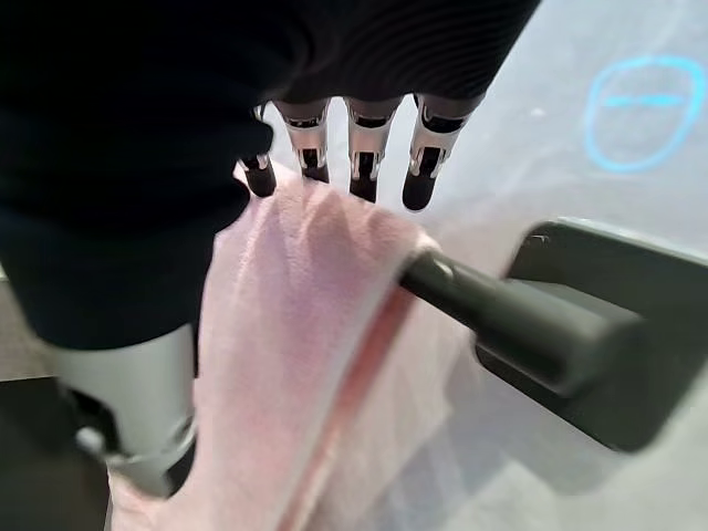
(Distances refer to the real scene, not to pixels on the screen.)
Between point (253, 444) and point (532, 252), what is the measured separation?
0.16 m

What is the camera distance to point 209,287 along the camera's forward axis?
7.85 inches

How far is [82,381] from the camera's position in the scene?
0.202 feet

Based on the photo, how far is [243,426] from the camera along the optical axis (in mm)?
182

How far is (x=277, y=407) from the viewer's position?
0.17 m

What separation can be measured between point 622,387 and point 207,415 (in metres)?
0.19

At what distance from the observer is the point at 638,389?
12.2 cm

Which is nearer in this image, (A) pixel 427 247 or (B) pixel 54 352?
(B) pixel 54 352

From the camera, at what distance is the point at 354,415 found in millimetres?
174

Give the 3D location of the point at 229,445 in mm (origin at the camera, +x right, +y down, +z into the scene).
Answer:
(-57, 86, 185)

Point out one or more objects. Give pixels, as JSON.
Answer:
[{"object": "dark bar", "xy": [498, 320]}]

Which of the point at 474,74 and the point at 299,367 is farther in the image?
the point at 299,367

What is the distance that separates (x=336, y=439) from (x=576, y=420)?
0.337ft

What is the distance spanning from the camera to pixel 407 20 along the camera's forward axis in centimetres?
6.6

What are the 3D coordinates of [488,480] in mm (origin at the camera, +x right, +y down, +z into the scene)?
(66, 87, 154)

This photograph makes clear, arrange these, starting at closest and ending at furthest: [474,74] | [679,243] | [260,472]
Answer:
[474,74] < [679,243] < [260,472]

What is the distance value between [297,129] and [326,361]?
98 millimetres

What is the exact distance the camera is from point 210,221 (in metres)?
0.06
